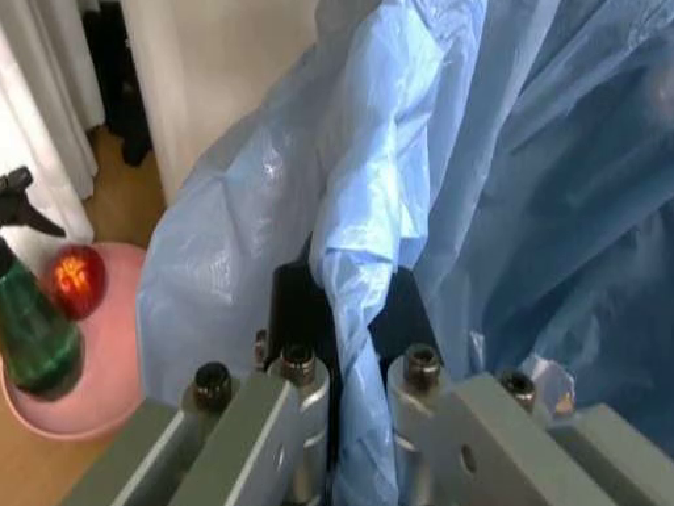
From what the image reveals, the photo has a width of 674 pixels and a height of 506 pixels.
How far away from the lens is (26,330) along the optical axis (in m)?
0.419

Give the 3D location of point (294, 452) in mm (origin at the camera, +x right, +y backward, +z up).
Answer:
(-9, -89, -32)

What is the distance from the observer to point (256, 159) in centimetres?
14.8

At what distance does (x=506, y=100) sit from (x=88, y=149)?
625 millimetres

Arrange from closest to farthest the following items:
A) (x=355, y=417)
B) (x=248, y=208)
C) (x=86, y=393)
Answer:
(x=355, y=417) < (x=248, y=208) < (x=86, y=393)

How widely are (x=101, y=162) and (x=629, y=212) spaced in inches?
27.48

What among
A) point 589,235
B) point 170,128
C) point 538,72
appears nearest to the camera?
point 538,72

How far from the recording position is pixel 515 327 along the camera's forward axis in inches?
10.08

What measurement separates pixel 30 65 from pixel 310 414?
1.678 ft

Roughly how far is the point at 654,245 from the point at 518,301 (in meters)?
0.064

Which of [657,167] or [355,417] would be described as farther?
[657,167]

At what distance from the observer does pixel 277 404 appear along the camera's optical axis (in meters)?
0.080

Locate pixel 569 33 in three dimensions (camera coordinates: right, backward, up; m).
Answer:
(0.094, -0.180, 0.067)

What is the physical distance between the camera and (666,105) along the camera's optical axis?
0.185 meters

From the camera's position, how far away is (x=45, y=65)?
463 mm

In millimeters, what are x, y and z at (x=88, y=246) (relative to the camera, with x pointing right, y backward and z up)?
(-343, -557, 7)

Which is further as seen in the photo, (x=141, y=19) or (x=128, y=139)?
(x=128, y=139)

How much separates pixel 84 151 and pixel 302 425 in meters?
0.650

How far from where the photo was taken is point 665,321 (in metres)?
0.218

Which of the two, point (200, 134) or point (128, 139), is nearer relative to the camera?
point (200, 134)

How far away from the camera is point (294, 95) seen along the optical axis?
0.150 m

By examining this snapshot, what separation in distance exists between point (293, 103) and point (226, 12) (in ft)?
0.620

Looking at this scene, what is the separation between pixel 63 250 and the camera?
490mm
